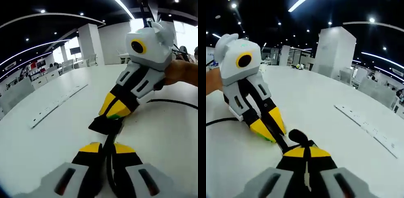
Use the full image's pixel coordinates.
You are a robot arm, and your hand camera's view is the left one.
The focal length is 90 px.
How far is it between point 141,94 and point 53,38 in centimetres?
601.0

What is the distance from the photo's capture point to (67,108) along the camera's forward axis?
246 millimetres

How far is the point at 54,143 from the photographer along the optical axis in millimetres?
144

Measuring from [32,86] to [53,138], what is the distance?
79.2 cm

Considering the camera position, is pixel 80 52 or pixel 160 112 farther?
pixel 80 52

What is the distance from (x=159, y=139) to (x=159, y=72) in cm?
11.0

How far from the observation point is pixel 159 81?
0.113 m

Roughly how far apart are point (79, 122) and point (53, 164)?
10.9 cm

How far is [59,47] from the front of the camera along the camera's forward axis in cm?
543.7

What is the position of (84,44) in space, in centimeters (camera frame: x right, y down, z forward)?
(-77.0, -279.7, 377.4)

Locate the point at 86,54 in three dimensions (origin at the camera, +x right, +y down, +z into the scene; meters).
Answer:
(-0.681, -2.285, 4.082)

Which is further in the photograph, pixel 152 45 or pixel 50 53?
pixel 50 53

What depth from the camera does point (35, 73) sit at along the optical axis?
168.17 inches

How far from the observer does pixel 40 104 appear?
1.046 ft

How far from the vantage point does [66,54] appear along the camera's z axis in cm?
564.7

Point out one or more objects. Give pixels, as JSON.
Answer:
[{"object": "thin black charging cable", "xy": [108, 163]}]

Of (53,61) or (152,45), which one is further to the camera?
(53,61)

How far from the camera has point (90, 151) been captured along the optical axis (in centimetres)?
8.1
